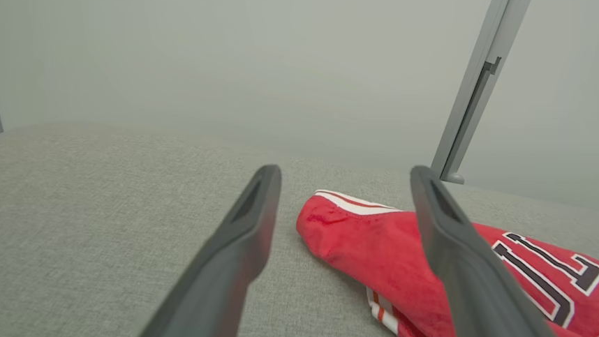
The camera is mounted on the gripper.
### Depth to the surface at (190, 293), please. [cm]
Roughly 6.8 centimetres

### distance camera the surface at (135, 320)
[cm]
Roughly 21.9 centimetres

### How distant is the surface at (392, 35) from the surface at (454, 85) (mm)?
Roughly 158 millimetres

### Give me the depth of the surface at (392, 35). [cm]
Roughly 60.0 centimetres

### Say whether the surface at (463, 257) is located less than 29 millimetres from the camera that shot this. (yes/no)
No

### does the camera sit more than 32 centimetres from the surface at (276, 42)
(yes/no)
Yes

